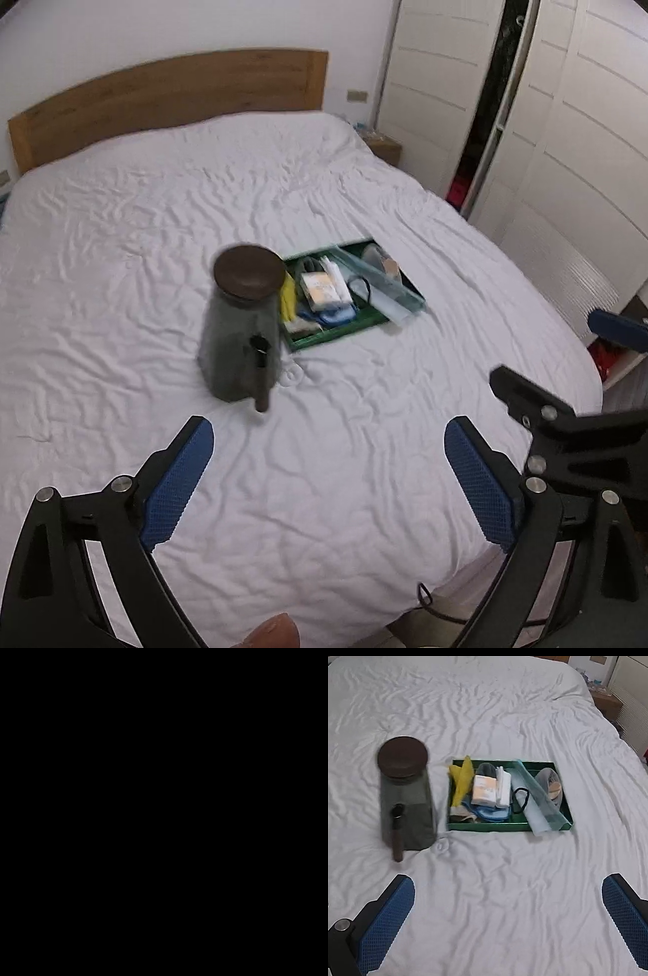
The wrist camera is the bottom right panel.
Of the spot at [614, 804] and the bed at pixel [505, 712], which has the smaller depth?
spot at [614, 804]
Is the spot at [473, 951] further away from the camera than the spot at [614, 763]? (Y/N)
N
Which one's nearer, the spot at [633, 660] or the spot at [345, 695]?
spot at [345, 695]
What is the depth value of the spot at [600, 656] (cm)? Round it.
150
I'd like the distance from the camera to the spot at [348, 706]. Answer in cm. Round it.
79
